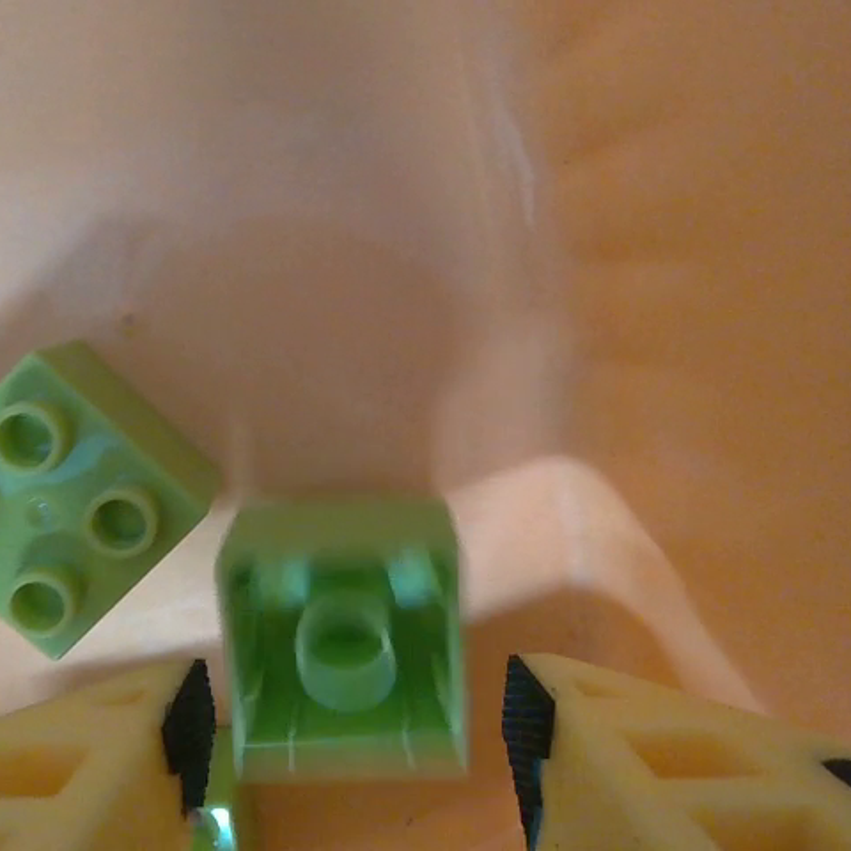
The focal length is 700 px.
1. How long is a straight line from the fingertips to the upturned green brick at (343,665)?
8mm
